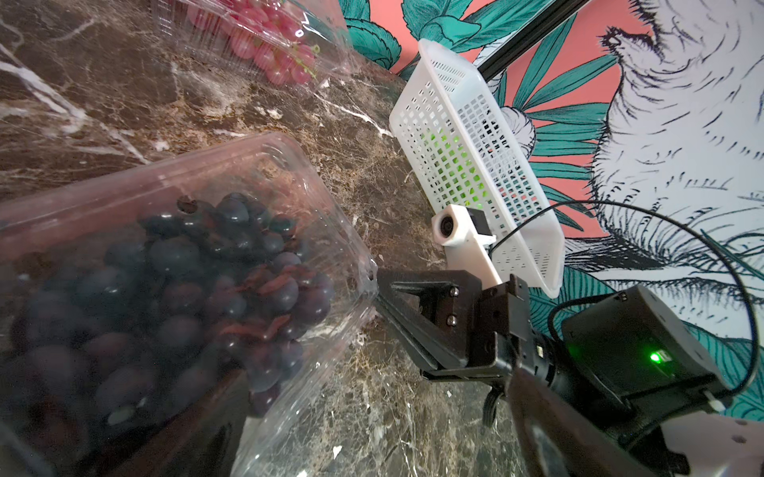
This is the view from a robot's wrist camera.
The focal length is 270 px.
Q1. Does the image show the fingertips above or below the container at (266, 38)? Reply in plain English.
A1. In the image, the fingertips are below the container at (266, 38).

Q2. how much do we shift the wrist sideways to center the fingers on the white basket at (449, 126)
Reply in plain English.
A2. The sideways correction needed to align the end effector with the white basket is 9.1 cm right.

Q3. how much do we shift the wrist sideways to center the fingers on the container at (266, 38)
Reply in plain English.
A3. The sideways correction needed to align the end effector with the container at (266, 38) is 8.9 cm left.

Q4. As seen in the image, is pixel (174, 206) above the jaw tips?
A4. Yes.

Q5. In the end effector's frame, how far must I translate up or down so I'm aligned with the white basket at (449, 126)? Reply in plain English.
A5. The up/down move of the end effector in its own frame that lines it up with the white basket at (449, 126) is 4.7 cm up.

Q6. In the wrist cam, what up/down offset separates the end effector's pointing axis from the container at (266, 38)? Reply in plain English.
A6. On the wrist cam picture, the container at (266, 38) is away from where the fingers aim, vertically, by 12.1 cm up.

